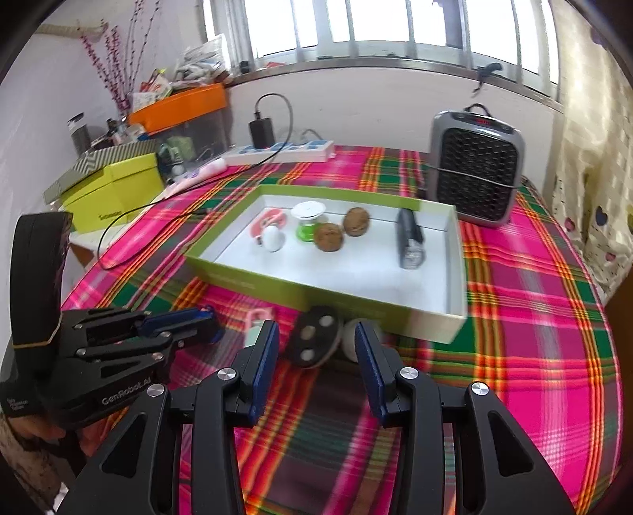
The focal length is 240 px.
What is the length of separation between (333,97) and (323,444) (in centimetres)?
64.7

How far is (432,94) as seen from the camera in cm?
40.9

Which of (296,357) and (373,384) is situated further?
(296,357)

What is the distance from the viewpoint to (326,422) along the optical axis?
13.0 cm

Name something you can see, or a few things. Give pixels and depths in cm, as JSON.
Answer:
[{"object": "box wall", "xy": [276, 290], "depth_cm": 18.6}]

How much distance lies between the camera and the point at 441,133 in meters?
0.21

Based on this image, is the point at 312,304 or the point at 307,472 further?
the point at 312,304

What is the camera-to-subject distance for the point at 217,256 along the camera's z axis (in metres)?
0.25

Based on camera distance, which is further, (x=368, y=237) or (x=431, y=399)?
(x=368, y=237)

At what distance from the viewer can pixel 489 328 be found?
0.515ft

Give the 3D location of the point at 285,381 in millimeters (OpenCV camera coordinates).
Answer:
(-20, 80, 153)

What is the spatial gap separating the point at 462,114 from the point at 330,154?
0.30 metres

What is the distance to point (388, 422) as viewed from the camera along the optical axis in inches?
2.55

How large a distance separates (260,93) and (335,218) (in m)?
0.51

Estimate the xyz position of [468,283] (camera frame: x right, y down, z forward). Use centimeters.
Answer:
(14.3, 1.6, 19.4)

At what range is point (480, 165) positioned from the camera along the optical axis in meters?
0.20

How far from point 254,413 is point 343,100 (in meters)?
0.63

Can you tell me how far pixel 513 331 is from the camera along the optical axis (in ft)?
0.49
